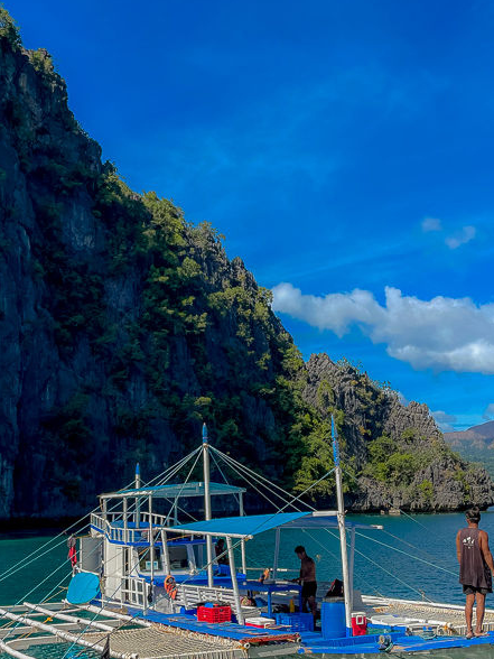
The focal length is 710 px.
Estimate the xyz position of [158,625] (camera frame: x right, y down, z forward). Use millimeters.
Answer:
(-2023, 6796, 15751)

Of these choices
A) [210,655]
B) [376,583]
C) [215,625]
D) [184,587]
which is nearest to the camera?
[210,655]

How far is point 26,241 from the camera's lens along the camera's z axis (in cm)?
7756

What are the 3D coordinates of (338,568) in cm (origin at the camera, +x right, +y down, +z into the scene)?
(480, 1250, 3658)

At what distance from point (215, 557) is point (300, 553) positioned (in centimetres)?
464

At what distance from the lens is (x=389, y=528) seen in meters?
78.4

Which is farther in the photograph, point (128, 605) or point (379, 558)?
point (379, 558)

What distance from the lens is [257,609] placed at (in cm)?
1585

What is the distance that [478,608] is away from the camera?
43.7 feet

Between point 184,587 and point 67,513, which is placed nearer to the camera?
point 184,587

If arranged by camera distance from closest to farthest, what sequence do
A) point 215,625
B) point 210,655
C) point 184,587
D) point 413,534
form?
point 210,655, point 215,625, point 184,587, point 413,534

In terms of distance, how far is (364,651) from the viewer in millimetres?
12963

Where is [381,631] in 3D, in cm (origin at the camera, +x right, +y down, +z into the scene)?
(278, 622, 1436)

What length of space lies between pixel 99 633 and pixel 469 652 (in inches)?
285

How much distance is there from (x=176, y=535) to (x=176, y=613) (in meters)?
5.59

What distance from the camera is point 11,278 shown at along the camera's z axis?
74335 mm

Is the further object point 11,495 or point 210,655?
point 11,495

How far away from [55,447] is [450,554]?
44.8 m

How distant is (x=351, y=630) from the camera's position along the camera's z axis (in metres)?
13.8

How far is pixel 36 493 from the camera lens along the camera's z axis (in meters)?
71.9

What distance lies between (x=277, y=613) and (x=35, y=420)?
63.7 meters

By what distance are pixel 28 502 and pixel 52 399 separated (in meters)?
11.7

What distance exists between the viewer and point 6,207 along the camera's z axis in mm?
75672
